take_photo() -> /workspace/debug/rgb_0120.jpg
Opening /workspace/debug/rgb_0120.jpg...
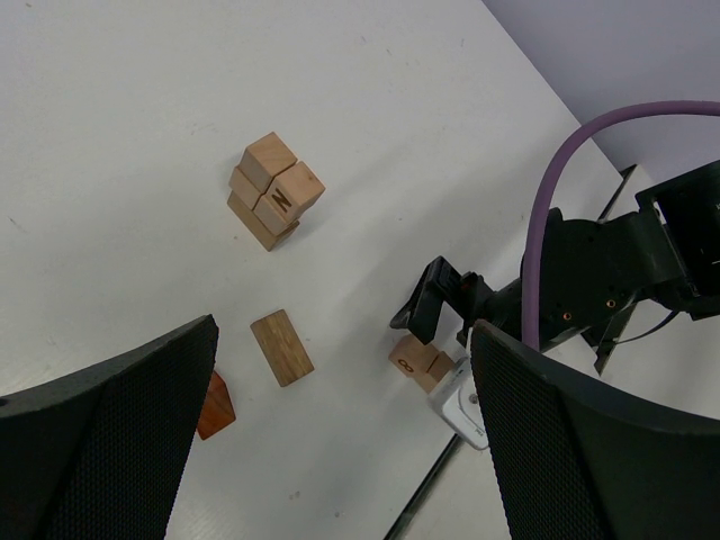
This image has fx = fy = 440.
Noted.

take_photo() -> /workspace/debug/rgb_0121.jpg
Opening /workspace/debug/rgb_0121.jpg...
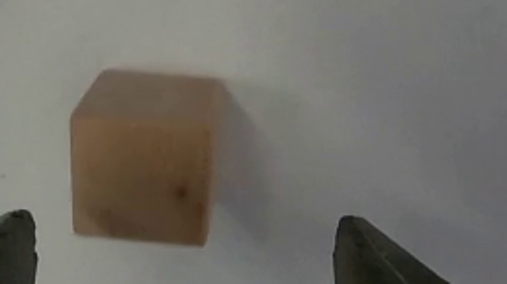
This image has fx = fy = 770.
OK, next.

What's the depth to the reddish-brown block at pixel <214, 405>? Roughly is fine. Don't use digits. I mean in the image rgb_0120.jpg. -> Thirty-three centimetres
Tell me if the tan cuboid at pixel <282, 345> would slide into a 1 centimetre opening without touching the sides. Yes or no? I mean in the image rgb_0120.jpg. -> No
